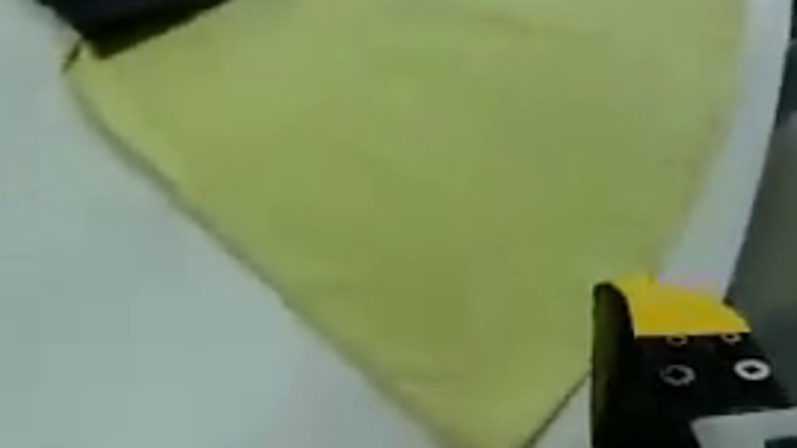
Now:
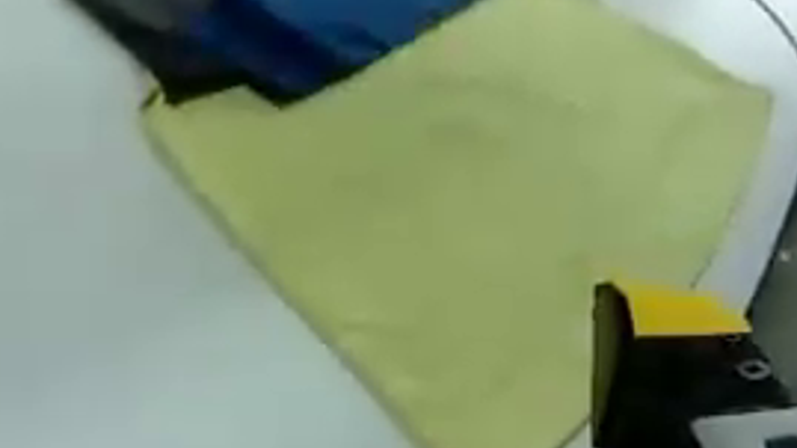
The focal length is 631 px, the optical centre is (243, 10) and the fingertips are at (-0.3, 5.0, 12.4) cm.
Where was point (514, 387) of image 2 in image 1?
[503, 343]
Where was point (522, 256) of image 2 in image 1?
[491, 193]
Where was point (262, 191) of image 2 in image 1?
[198, 141]
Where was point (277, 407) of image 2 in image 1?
[240, 384]
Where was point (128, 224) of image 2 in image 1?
[62, 195]
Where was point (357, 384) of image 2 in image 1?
[325, 345]
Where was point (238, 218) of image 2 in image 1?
[175, 172]
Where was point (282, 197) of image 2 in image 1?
[222, 145]
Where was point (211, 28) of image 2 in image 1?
out of view
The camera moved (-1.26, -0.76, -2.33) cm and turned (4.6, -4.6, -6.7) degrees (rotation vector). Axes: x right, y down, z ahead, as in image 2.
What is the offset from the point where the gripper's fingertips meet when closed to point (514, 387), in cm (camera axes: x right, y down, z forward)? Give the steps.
In image 1: (503, 343)
Lens distortion: too large to triangulate
Depth by eye ≈ 18.1 cm
Right of the camera ≈ 9.7 cm
Down from the camera ≈ 13.5 cm
Offset = (right, down, depth) - fingertips = (9.7, 13.5, 18.1) - (-0.3, 5.0, 12.4) = (10.0, 8.5, 5.7) cm
Between the fingers? no
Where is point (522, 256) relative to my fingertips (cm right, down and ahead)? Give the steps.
In image 1: (491, 193)
Lens distortion: too large to triangulate
Depth by eye ≈ 23.5 cm
Right of the camera ≈ 11.9 cm
Down from the camera ≈ 10.5 cm
Offset = (right, down, depth) - fingertips = (11.9, 10.5, 23.5) - (-0.3, 5.0, 12.4) = (12.2, 5.5, 11.1) cm
Between the fingers? no
